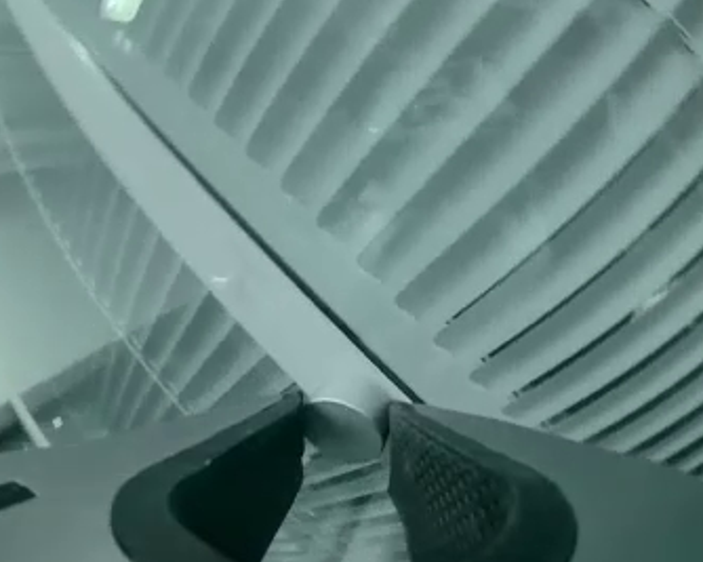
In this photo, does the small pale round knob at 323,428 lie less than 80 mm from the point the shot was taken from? no
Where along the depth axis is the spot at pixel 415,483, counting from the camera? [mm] 98
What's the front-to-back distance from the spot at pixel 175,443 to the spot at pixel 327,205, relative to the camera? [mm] 68
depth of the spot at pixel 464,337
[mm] 148
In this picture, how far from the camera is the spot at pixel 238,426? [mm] 86
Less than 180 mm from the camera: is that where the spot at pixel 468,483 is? yes
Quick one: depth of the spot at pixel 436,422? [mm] 90
